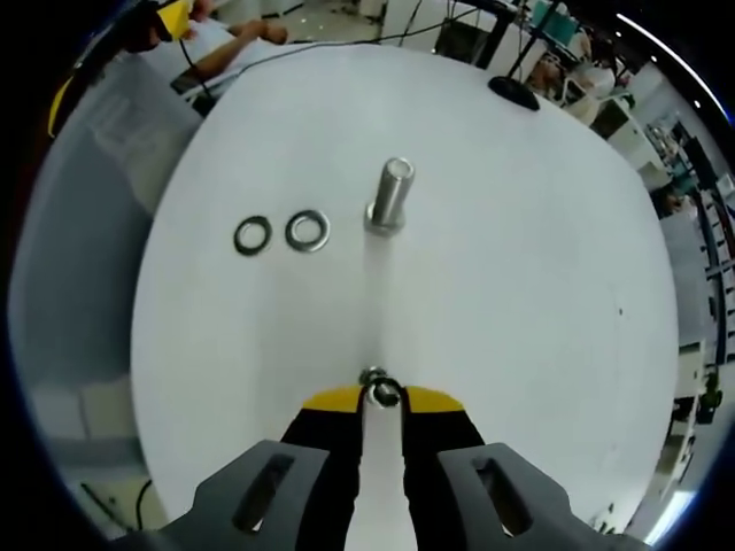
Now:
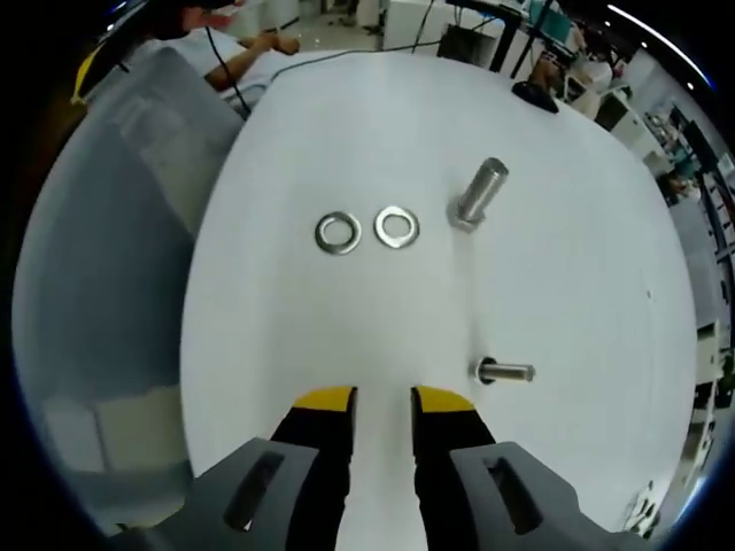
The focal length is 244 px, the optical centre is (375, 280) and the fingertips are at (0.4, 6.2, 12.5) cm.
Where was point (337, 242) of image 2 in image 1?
[252, 245]
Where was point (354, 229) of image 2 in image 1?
[268, 232]
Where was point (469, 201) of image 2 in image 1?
[379, 206]
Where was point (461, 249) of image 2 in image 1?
[374, 255]
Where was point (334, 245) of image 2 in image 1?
[249, 247]
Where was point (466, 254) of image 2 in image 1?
[382, 259]
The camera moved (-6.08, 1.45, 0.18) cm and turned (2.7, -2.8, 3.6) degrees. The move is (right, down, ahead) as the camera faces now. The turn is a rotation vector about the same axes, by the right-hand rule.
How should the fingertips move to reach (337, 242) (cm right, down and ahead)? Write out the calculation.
Match in image 1: (252, 245)
Lens distortion: too large to triangulate
Depth ≈ 17.6 cm
Right of the camera = (x - centre x) · depth / focal length = (337 - 375) · 17.6 / 244 = -2.7 cm
Down from the camera = (y - centre y) · depth / focal length = (242 - 280) · 17.6 / 244 = -2.7 cm
Offset = (right, down, depth) - fingertips = (-2.7, -2.7, 17.6) - (0.4, 6.2, 12.5) = (-3.1, -8.9, 5.1) cm
Would the fingertips close on that exact spot? no
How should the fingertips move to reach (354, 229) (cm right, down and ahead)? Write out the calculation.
Match in image 1: (268, 232)
Lens distortion: too large to triangulate
Depth ≈ 18.0 cm
Right of the camera = (x - centre x) · depth / focal length = (354 - 375) · 18.0 / 244 = -1.5 cm
Down from the camera = (y - centre y) · depth / focal length = (229 - 280) · 18.0 / 244 = -3.8 cm
Offset = (right, down, depth) - fingertips = (-1.5, -3.8, 18.0) - (0.4, 6.2, 12.5) = (-1.9, -10.0, 5.5) cm
Would the fingertips close on that exact spot? no
